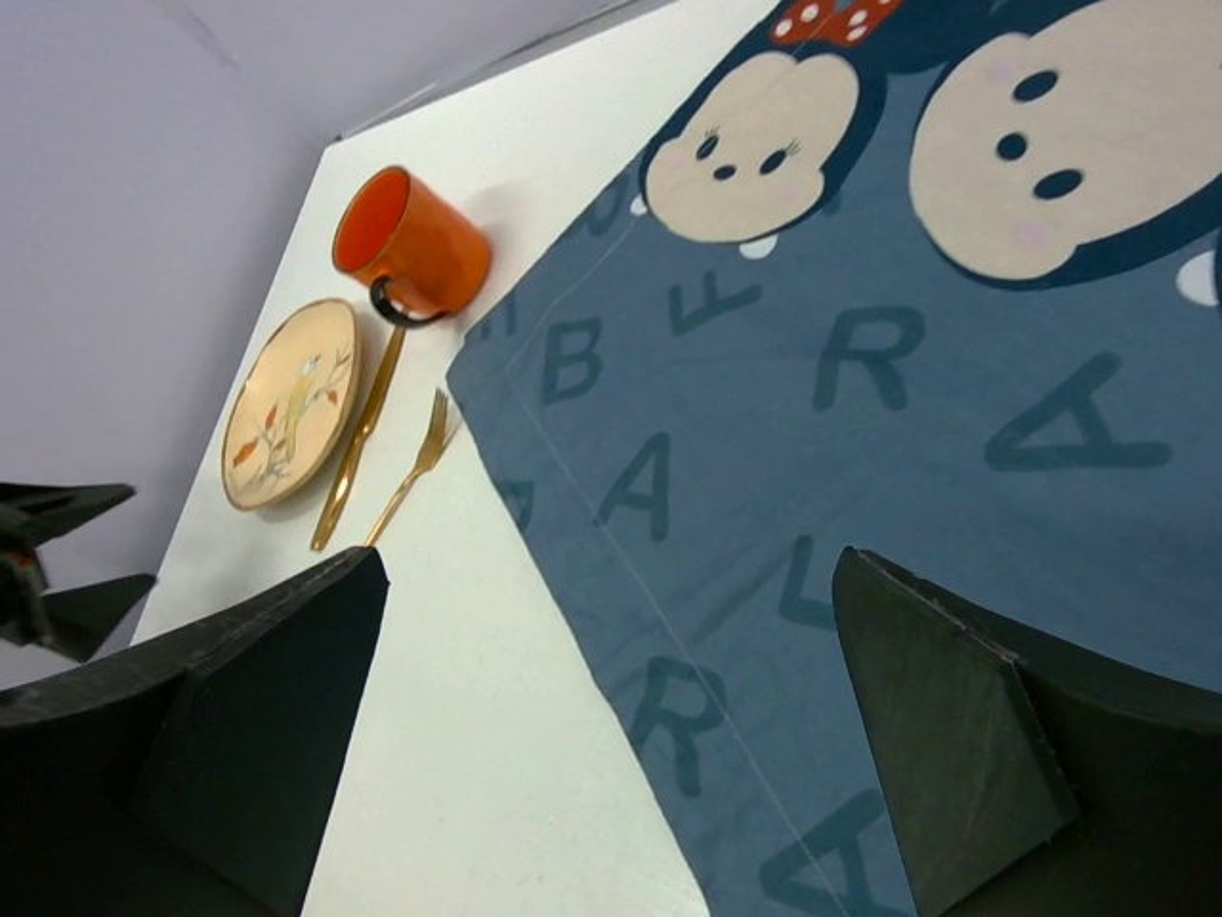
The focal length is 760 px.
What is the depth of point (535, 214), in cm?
56.4
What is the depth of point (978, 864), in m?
0.090
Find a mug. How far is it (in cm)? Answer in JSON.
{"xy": [411, 245], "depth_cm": 52.4}
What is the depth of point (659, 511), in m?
0.395
